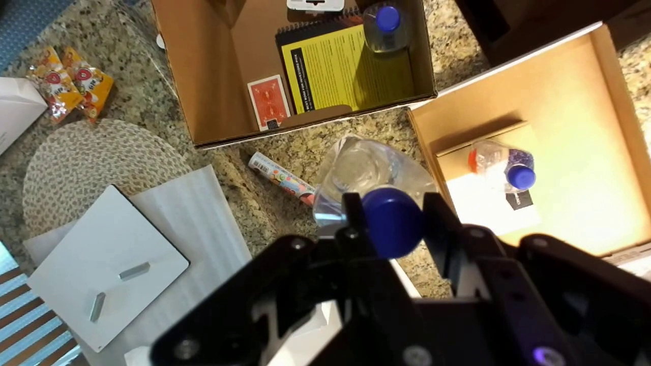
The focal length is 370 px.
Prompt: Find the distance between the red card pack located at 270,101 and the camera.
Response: 69.5 centimeters

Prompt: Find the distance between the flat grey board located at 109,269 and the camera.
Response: 69.4 centimeters

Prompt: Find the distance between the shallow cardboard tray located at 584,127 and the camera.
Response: 64.4 centimeters

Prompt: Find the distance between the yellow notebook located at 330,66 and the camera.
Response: 64.4 centimeters

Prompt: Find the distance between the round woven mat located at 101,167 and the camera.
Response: 66.3 centimeters

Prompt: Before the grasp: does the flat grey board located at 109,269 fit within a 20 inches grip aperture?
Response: yes

